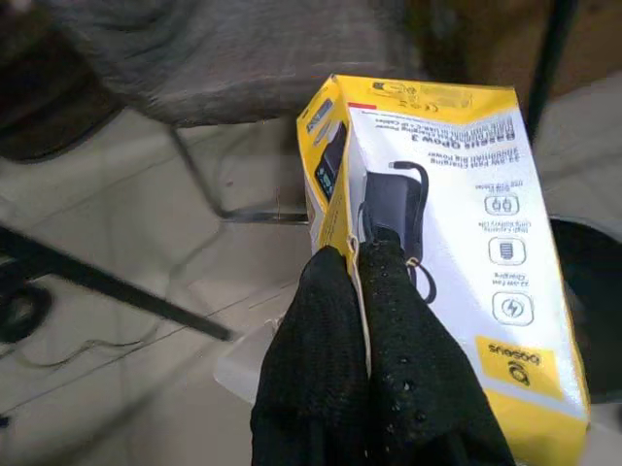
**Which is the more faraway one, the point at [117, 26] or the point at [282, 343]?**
It would be the point at [117, 26].

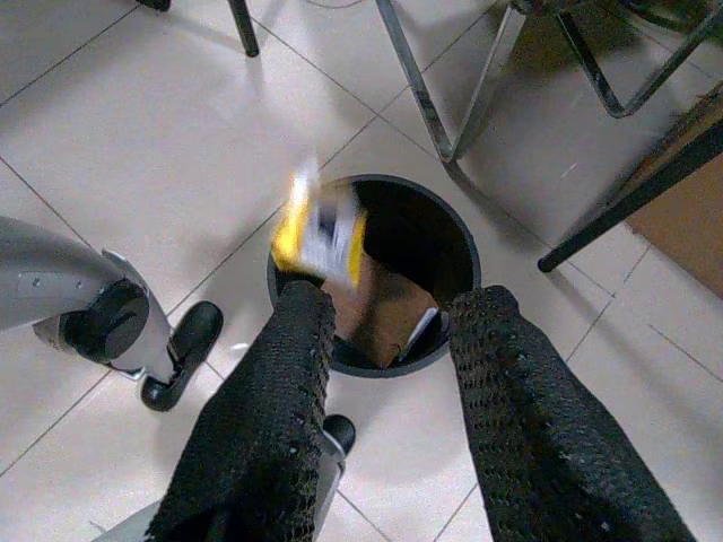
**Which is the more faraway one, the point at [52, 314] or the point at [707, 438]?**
It would be the point at [707, 438].

